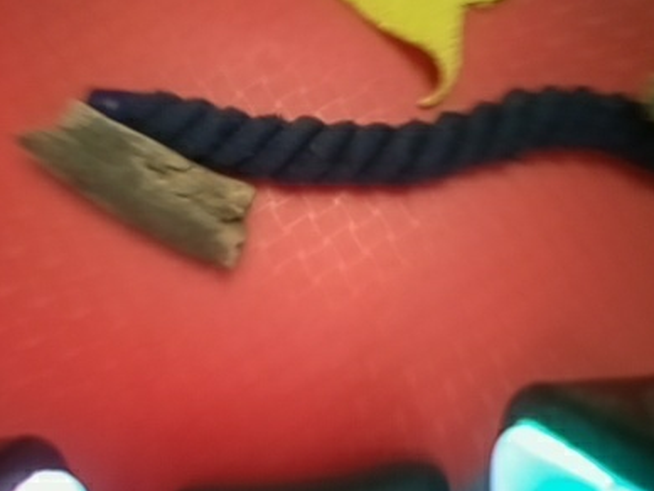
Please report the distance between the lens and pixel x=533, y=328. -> 16.6 centimetres
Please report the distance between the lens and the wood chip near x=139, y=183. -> 15.0 centimetres
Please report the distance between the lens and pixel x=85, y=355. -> 14.7 centimetres
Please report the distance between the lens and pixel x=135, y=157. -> 15.0 centimetres
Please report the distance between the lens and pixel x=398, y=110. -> 17.0 centimetres
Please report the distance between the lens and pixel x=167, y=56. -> 16.3 centimetres
